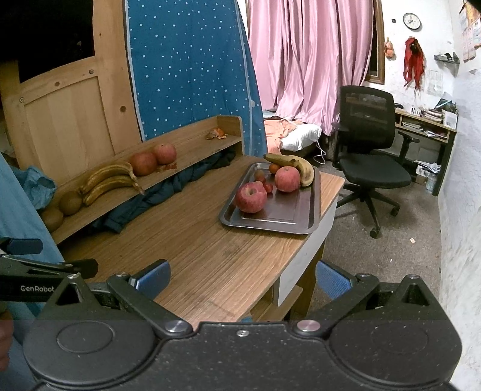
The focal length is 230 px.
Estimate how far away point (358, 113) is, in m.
1.40
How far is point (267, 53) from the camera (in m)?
2.33
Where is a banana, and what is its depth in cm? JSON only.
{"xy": [119, 181], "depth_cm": 49.5}
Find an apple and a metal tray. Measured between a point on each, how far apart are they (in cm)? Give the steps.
Apple: pixel (251, 196), depth: about 47.2 cm
Metal tray: pixel (293, 212), depth: about 48.7 cm
Offset in the image plane: about 9.9 cm
Depth offset = 48.7 - 47.2 = 1.5 cm
Total distance = sqrt(offset in the image plane^2 + depth offset^2) = sqrt(9.9^2 + 1.5^2) = 10.0 cm
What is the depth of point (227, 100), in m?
0.75
